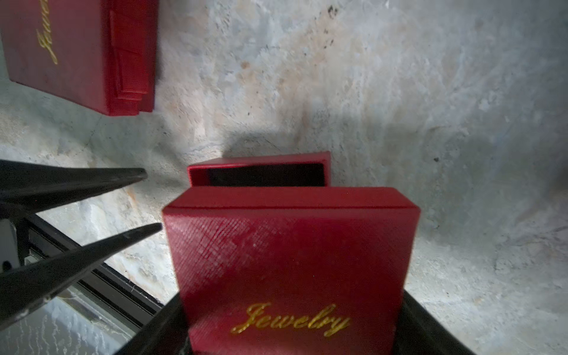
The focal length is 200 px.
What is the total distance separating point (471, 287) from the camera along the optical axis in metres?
0.123

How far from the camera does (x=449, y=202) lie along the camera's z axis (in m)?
0.115

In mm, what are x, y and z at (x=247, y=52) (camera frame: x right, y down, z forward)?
(-26, -71, 124)

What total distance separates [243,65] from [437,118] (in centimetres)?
11.6

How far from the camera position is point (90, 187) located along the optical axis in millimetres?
112

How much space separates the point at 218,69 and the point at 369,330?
153mm

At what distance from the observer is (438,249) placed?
0.402 feet

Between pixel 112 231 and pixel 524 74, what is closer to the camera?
pixel 524 74

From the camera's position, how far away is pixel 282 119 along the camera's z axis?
128 millimetres

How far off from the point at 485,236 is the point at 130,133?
25.4 centimetres

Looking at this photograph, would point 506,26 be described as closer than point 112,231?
Yes

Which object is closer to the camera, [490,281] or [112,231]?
[490,281]

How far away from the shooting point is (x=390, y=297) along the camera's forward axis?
0.073 metres

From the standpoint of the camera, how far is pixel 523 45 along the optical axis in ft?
0.303

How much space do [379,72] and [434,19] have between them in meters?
0.031

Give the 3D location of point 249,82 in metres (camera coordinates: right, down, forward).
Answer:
(-0.025, -0.056, 0.127)

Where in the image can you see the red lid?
(289, 251)

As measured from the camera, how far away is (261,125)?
0.132 m
